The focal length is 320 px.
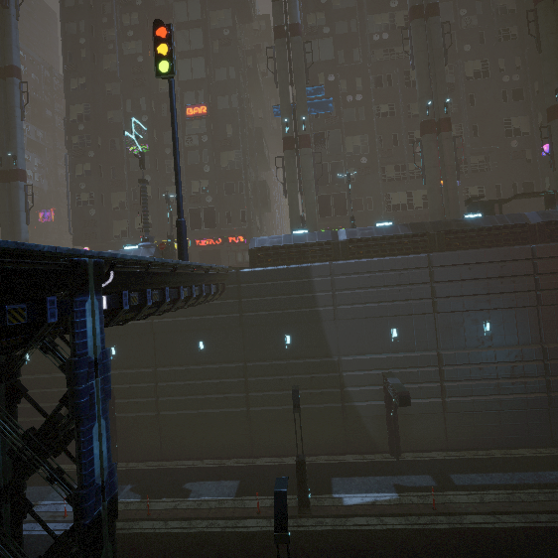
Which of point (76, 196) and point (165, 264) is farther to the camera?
point (76, 196)

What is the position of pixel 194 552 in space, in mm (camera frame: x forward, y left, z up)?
(13981, 3543, -11451)

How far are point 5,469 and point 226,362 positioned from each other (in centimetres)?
1322

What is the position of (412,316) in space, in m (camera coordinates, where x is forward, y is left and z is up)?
(19.65, -8.30, -2.25)

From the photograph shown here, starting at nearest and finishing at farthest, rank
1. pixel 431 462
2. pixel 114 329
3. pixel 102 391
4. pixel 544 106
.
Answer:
pixel 102 391, pixel 431 462, pixel 114 329, pixel 544 106

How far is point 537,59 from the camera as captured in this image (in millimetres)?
27474

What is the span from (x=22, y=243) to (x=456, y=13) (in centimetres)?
4102

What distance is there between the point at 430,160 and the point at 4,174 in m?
34.8

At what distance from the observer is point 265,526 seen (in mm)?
14997

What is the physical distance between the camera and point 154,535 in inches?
595

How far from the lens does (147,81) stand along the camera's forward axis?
31367mm

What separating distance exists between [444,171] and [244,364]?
66.3 feet

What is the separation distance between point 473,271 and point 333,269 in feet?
27.6

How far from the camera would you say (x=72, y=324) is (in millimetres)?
7613

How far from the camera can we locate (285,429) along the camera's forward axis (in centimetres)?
2057

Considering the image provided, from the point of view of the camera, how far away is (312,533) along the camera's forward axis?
564 inches

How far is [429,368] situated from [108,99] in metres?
39.3

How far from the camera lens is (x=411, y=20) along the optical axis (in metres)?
23.4

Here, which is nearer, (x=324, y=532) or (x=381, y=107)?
(x=324, y=532)

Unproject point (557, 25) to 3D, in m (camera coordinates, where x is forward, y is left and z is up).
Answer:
(22.52, -20.88, 19.04)

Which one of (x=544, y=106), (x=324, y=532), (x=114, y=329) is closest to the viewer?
(x=324, y=532)

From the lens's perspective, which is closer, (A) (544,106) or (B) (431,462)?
(B) (431,462)

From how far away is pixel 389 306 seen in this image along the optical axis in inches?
771
